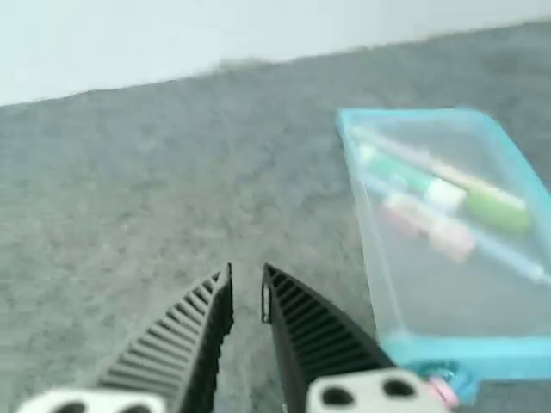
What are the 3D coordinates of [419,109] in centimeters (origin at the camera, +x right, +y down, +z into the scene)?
(11.2, -7.7, 29.9)

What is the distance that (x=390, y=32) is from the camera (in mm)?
426

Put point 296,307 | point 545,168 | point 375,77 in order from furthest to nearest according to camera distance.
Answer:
point 375,77 > point 545,168 > point 296,307

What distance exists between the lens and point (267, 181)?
0.265 m

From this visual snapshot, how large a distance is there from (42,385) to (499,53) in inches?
15.54

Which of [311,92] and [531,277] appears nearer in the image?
[531,277]

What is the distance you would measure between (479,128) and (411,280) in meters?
0.134

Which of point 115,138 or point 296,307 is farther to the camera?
point 115,138

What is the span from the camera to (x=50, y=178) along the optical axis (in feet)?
0.945

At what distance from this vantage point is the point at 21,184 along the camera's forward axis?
0.286 metres

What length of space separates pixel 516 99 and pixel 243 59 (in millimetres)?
252

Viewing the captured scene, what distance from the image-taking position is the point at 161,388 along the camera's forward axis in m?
0.076

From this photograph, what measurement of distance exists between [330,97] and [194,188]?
0.460ft

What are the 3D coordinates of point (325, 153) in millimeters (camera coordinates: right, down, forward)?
(37, -40, 279)

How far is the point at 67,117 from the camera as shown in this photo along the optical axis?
34.0 centimetres

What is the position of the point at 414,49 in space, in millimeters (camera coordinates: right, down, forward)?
(125, -143, 348)

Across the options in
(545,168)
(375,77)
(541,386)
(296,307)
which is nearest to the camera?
(296,307)

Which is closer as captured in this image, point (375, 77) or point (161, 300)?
point (161, 300)

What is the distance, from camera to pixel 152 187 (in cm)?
27.2

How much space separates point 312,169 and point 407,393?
0.205 meters

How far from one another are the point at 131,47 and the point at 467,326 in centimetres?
37.4

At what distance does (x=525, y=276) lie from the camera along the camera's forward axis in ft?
0.670

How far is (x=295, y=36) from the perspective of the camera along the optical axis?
41.1 cm
